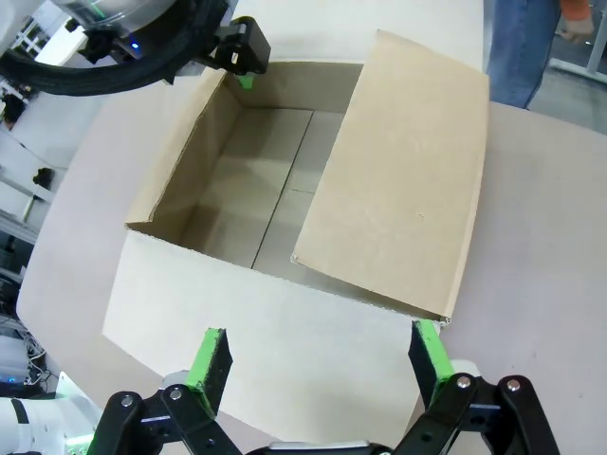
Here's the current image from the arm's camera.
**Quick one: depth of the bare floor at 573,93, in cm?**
About 117.5 cm.

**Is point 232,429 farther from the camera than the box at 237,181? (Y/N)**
N.

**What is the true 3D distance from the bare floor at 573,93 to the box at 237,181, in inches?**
About 65.7 in.

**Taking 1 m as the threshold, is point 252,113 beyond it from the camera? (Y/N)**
N.

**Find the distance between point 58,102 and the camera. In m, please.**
About 2.610 m.

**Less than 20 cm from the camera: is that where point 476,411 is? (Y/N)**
Y.

